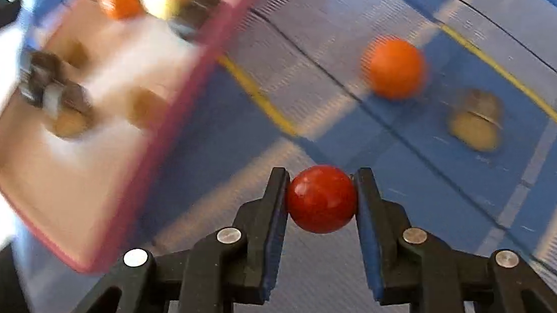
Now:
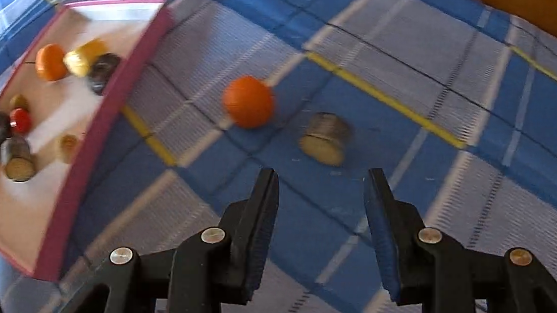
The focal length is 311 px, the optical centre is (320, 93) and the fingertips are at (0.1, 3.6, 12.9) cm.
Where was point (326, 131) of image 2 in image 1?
[487, 112]
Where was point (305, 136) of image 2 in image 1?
[465, 114]
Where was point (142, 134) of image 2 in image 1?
[248, 92]
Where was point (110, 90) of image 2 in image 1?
[205, 36]
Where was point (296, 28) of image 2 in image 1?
out of view
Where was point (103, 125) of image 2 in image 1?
[194, 78]
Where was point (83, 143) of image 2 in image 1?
[165, 97]
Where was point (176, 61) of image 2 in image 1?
[289, 12]
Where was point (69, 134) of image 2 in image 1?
[144, 85]
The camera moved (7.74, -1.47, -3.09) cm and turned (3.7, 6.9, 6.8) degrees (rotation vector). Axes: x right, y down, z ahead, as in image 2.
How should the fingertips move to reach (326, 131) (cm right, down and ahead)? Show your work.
Match in image 1: (487, 112)
Lens distortion: too large to triangulate
Depth by eye ≈ 21.2 cm
Right of the camera = (x - centre x) × depth / focal length = (326 - 320) × 21.2 / 311 = 0.4 cm
Down from the camera = (y - centre y) × depth / focal length = (131 - 93) × 21.2 / 311 = 2.6 cm
Offset = (right, down, depth) - fingertips = (0.4, 2.6, 21.2) - (0.1, 3.6, 12.9) = (0.3, -1.0, 8.3) cm
Between the fingers? no
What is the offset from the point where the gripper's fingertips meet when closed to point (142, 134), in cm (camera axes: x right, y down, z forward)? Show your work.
Match in image 1: (248, 92)
Lens distortion: too large to triangulate
Depth by eye ≈ 23.1 cm
Right of the camera ≈ -15.1 cm
Down from the camera ≈ 3.4 cm
Offset = (right, down, depth) - fingertips = (-15.1, 3.4, 23.1) - (0.1, 3.6, 12.9) = (-15.2, -0.2, 10.2) cm
Between the fingers? no
